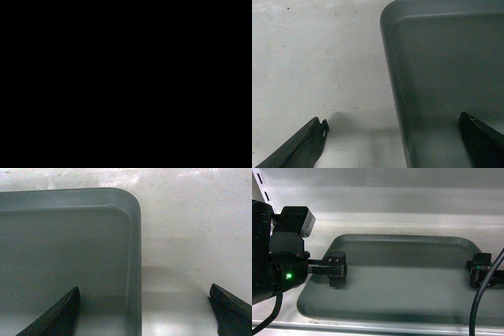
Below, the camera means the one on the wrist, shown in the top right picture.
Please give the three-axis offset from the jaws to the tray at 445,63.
1.9 in right, 0.7 in up and 1.8 in forward, gripper frame.
